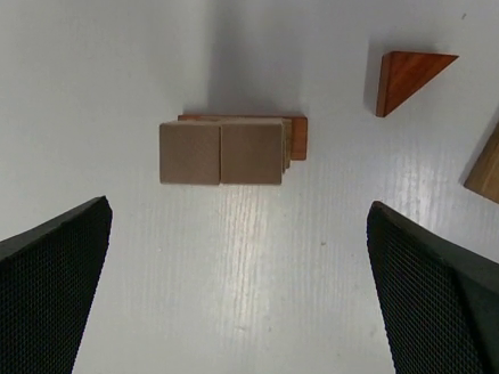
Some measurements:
Query: Left/right offset of the reddish triangular wedge with respect to the end effector in mm?
Result: right 101 mm
Query: If you want to line up with the tan block @ (188,144), is it a left or a right move?
Result: left
Query: Along the approach vector, what's the offset from the TCP to the reddish triangular wedge in mm?
Result: 137 mm
Query: Would moving the gripper 80 mm in its pointing direction leave it still before the tan block @ (188,144)?
Result: no
